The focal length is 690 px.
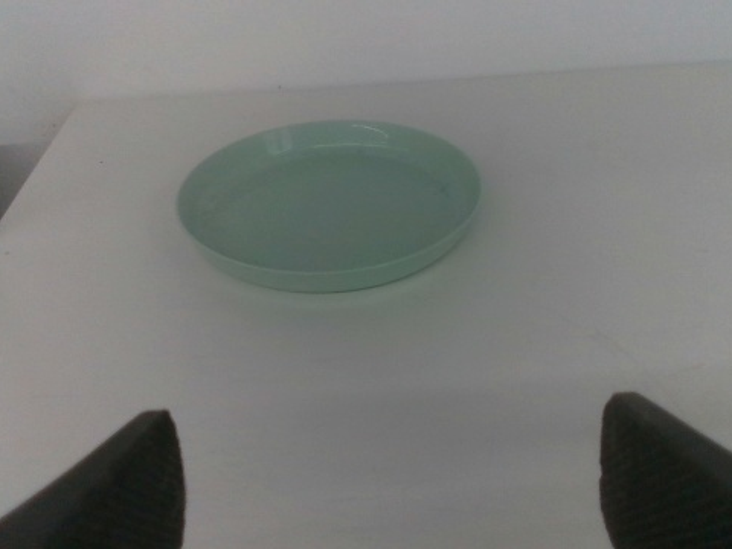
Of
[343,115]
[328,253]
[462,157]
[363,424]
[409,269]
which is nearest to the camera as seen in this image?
[363,424]

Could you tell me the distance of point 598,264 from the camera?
379mm

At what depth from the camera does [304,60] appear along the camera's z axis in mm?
599

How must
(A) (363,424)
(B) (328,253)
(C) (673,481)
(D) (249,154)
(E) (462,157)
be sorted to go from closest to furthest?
(C) (673,481) → (A) (363,424) → (B) (328,253) → (E) (462,157) → (D) (249,154)

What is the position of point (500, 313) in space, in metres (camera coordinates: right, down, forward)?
(0.068, 0.020, 0.349)

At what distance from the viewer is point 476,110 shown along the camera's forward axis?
0.566 metres

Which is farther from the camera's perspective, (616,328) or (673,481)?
(616,328)

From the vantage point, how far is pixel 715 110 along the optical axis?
541 millimetres

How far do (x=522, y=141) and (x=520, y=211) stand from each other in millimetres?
103

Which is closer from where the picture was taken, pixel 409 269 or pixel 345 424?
pixel 345 424

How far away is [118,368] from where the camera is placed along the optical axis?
1.082 ft

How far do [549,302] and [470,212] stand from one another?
0.254 feet

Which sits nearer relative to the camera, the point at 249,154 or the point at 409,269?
the point at 409,269

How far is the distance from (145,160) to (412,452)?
1.101 ft

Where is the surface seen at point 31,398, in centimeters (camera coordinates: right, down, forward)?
(-15.1, 5.6, 31.6)

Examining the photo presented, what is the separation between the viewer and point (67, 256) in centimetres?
41.2

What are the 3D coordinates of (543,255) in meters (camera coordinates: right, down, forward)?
(0.101, -0.011, 0.390)

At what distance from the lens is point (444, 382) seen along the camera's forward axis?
31.2cm

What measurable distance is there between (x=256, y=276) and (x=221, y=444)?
105mm

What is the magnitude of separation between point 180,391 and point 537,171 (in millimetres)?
285

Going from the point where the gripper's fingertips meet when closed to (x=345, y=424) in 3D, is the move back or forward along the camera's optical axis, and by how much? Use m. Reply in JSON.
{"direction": "forward", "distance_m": 0.174}

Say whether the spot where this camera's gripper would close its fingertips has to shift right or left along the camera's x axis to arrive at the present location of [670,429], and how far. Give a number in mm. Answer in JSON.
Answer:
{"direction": "right", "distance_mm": 38}

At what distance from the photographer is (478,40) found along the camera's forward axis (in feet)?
1.953

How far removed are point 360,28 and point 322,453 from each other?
41.5cm

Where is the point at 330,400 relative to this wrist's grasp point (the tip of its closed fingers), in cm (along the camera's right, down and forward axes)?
(-2.1, 2.5, 18.6)

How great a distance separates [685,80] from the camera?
598 millimetres

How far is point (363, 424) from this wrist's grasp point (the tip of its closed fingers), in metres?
0.177
